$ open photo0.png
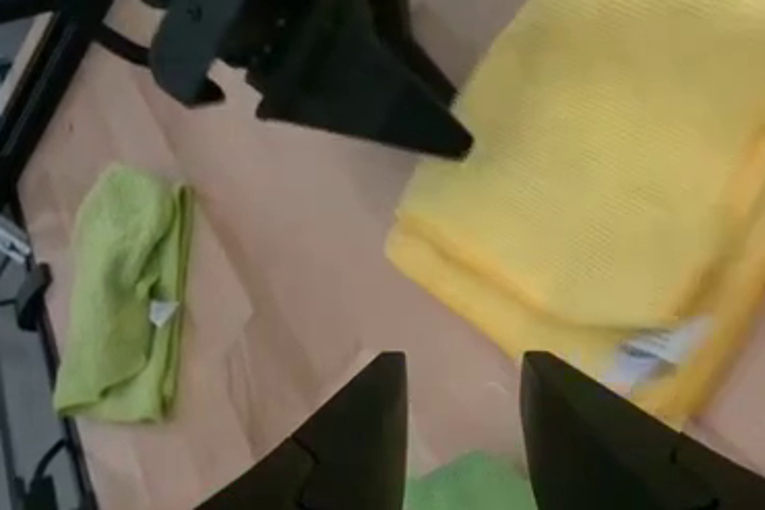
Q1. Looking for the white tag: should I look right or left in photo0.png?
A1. Left

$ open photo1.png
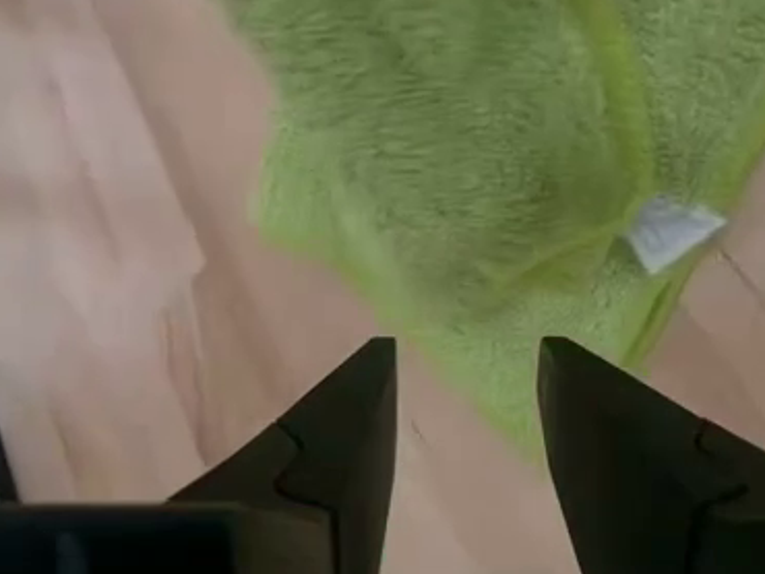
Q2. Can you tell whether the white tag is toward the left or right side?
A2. Right

